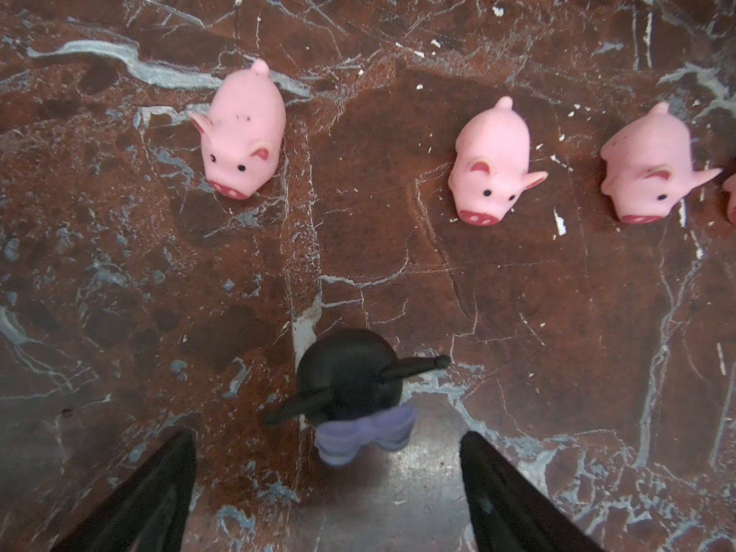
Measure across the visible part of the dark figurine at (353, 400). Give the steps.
Physical span: about 3.8 cm
Edge pixels: (320, 456), (389, 344)
Span in the image = sqrt((389 - 320)^2 + (456 - 344)^2) = 132 px
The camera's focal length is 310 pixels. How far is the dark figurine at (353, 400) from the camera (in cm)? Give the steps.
Distance from the camera = focal length * physical span / span in the image = 310 * 3.8 / 132 = 8.9 cm
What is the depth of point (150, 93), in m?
0.143
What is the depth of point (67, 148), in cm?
13.7
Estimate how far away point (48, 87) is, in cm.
13.9
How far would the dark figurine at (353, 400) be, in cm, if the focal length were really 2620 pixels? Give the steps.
Distance from the camera = focal length * physical span / span in the image = 2620 * 3.8 / 132 = 75.4 cm
